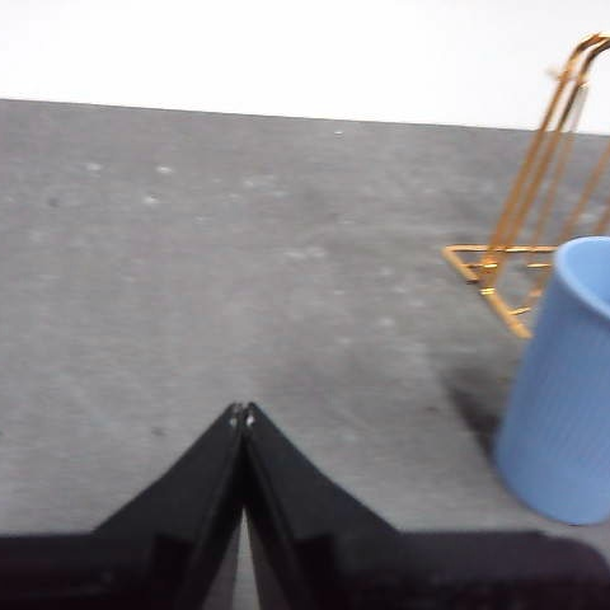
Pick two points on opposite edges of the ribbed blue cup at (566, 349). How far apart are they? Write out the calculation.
Real size ~ 12.4 cm
Opposite edges: (566, 243), (566, 521)
Apparent size = 521 - 243 = 278 px
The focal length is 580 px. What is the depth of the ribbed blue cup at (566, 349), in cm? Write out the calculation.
Depth = focal length * real size / apparent size = 580 * 12.4 / 278 = 25.9 cm
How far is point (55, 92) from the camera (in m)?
0.659
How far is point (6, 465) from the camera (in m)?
0.250
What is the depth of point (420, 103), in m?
0.750
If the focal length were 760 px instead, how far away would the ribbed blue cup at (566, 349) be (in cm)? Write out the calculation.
Depth = focal length * real size / apparent size = 760 * 12.4 / 278 = 33.9 cm
